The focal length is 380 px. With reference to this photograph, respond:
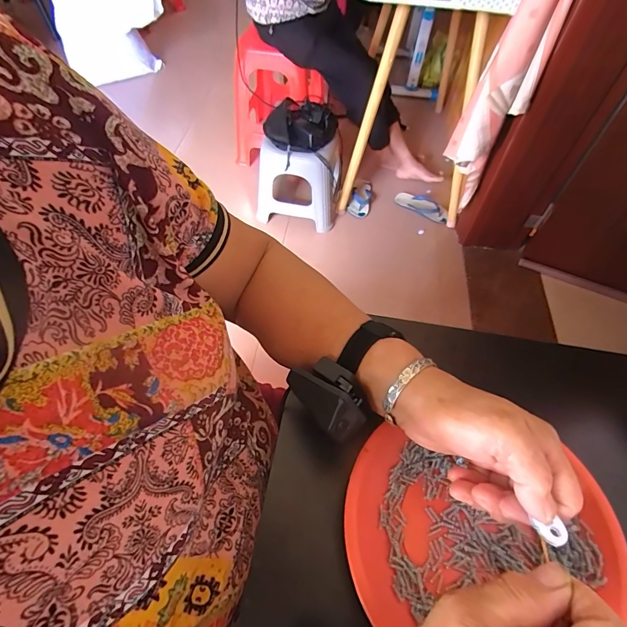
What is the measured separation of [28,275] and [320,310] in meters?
0.20

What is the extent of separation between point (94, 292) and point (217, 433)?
0.13 meters

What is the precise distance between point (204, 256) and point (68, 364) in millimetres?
136

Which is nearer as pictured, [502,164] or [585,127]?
[585,127]

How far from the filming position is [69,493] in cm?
18.3

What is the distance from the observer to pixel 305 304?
12.90 inches

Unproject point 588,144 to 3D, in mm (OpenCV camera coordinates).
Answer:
(827, -507, 1134)

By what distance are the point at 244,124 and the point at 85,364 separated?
1.68 meters

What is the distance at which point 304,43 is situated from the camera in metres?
1.31

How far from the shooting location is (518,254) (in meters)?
1.47

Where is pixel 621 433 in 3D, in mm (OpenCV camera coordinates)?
(302, 117, 370)

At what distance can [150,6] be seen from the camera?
188.6 cm

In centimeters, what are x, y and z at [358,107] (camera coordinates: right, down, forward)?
(17.1, -77.6, 142.0)

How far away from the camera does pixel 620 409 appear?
0.37 m

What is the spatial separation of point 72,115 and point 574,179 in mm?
1485

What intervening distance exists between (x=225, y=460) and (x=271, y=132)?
1290 millimetres

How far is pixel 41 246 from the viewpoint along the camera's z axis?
0.600 feet

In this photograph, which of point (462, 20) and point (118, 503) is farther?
point (462, 20)

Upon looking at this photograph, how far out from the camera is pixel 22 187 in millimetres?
189

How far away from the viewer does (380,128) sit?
5.275ft

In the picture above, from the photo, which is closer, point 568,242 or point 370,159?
point 568,242

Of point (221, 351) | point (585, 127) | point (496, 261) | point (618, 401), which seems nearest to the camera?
point (221, 351)

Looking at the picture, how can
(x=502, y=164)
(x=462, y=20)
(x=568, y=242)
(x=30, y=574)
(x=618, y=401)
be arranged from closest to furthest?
(x=30, y=574) → (x=618, y=401) → (x=502, y=164) → (x=568, y=242) → (x=462, y=20)
